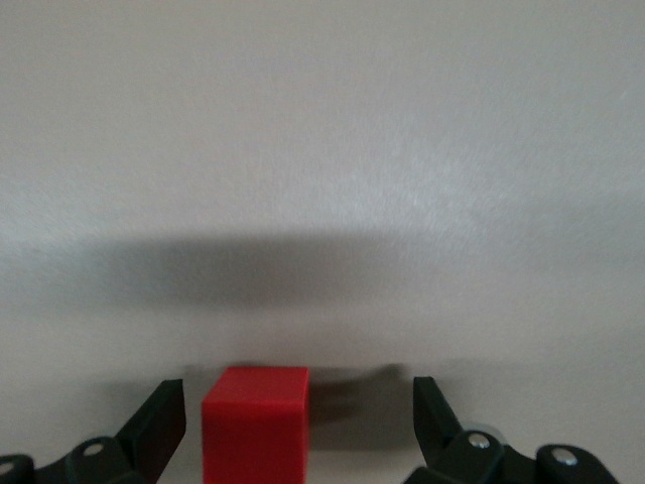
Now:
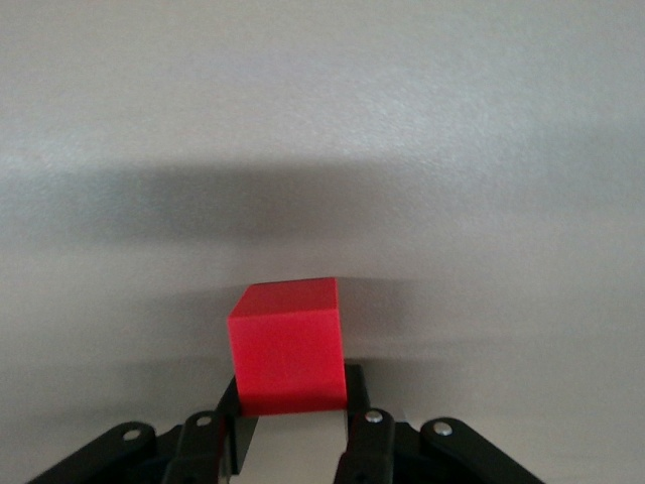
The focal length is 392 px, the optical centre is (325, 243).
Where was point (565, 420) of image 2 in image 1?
out of view
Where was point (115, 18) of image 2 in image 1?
[116, 138]
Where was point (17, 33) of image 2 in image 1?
[32, 150]
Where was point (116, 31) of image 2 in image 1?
[116, 148]
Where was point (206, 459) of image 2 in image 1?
on the gripper
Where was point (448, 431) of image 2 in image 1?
on the gripper
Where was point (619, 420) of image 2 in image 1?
out of view
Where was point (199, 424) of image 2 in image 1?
on the gripper
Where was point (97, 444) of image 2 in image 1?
on the gripper
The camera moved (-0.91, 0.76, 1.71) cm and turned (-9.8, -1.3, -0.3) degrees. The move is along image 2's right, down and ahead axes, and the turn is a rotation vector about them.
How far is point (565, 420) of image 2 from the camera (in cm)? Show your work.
In image 1: out of view, so can't triangulate
Estimated depth ≈ 15.8 cm
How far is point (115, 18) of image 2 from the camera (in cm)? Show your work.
In image 1: (116, 138)
Lens distortion: small
Without the rotation = (116, 138) rotated by (9.8, 1.3, 0.3) degrees = (115, 63)
Shift in y = 63 − 18 = 45 px
Pixels from centre = 63 − 243 = -180 px
Depth = (focal length × move down − pixels from centre × move ahead) ÷ shift = (392 × 0.76 − (-180) × 1.71) ÷ 45 = (297.92 − (-307.8)) ÷ 45 = 605.72 ÷ 45 = 13.5 cm
